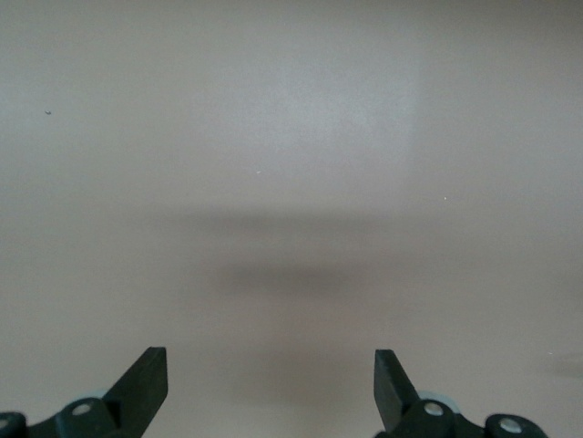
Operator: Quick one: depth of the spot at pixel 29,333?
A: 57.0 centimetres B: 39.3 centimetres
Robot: A: 57.0 centimetres
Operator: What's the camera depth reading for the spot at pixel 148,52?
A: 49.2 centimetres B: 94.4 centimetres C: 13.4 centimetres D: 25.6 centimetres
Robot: A: 49.2 centimetres
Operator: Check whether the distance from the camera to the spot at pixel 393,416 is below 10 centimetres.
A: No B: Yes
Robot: A: No
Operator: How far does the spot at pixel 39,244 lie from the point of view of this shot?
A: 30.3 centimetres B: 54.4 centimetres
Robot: B: 54.4 centimetres
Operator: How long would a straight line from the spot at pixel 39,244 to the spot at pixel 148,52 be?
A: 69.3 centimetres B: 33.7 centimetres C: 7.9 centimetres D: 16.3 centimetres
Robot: B: 33.7 centimetres
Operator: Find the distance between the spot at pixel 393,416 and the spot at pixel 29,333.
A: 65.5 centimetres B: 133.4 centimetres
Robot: A: 65.5 centimetres
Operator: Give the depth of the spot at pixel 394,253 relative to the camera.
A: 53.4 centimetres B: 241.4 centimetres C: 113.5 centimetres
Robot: A: 53.4 centimetres
